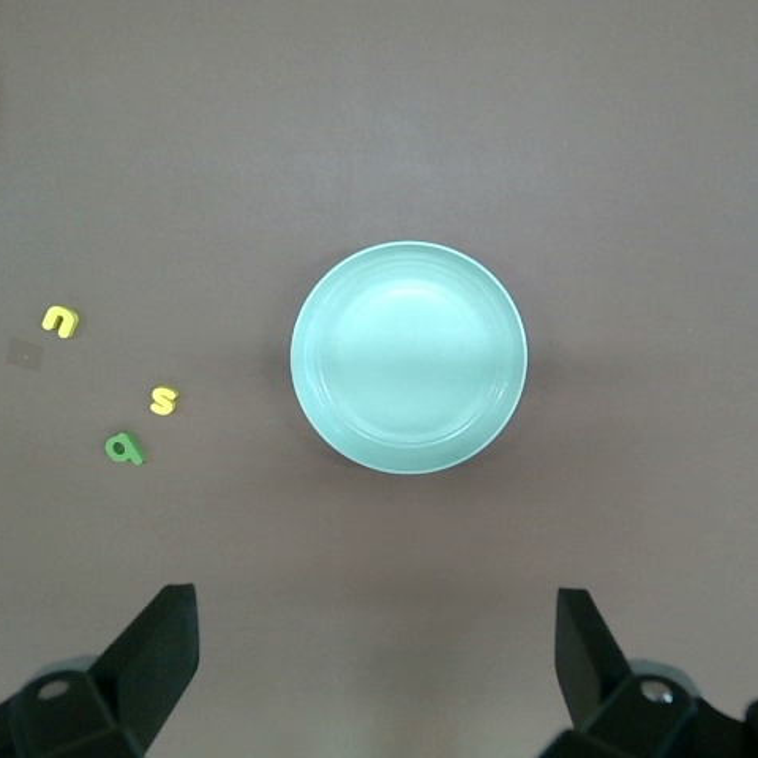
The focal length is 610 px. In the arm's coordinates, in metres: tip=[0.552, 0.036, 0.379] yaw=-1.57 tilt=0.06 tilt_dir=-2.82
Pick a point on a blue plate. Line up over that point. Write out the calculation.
Blue plate: pixel (408, 348)
Going straight down, the gripper lands at: (399, 375)
Offset right in the picture ≈ 0.008 m
Offset up in the picture ≈ 0.025 m
Picture right, in the arm's axes = (cos(yaw), sin(yaw)) = (cos(-1.57), sin(-1.57)) = (0.001, -1.000)
Picture up, in the arm's axes = (-sin(yaw), cos(yaw)) = (1.000, 0.001)
Move = offset right × picture right + offset up × picture up = 0.008 × (0.001, -1.000) + 0.025 × (1.000, 0.001) = (0.025, -0.008) m
Target = tip + move = (0.552, 0.036) + (0.025, -0.008) = (0.577, 0.028) m
Distance to move = √(0.025² + (-0.008)²) = 0.026 m
Lined up to begin with (within 0.02 m)? 0.026 ≥ 0.02, so no
